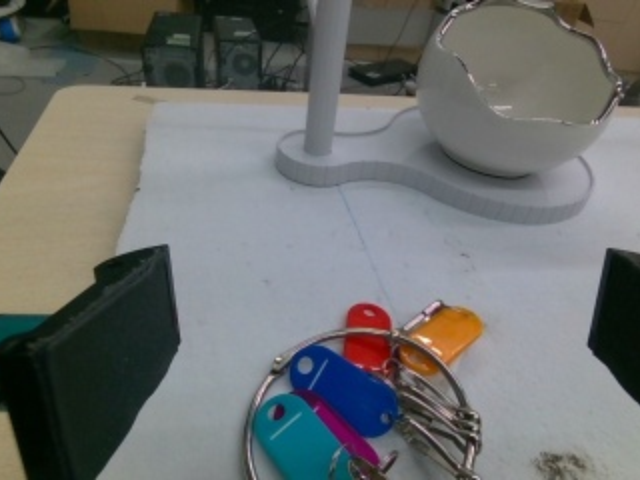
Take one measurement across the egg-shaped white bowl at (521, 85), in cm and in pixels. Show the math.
Real size: about 12.6 cm
Opposite edges: (439, 29), (584, 148)
Size in pixels = sqrt((584 - 439)^2 + (148 - 29)^2) = 188 px
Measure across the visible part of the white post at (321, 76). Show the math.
Real size: about 2.1 cm
Opposite edges: (310, 75), (341, 79)
Size in pixels = sqrt((341 - 310)^2 + (79 - 75)^2) = 31 px
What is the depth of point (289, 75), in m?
2.16
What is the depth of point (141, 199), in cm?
26.7
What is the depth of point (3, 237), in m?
0.25
